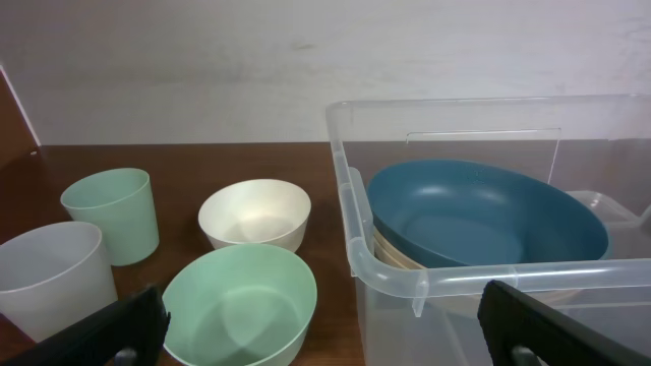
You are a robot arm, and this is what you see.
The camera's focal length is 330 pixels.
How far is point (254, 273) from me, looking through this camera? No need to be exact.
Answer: approx. 31 cm
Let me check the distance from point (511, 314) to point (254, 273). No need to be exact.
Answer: approx. 26 cm
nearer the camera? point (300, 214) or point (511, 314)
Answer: point (511, 314)
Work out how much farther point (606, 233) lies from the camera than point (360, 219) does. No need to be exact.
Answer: approx. 7 cm
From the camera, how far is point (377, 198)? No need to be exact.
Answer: approx. 34 cm
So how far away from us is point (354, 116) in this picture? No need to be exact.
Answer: approx. 38 cm
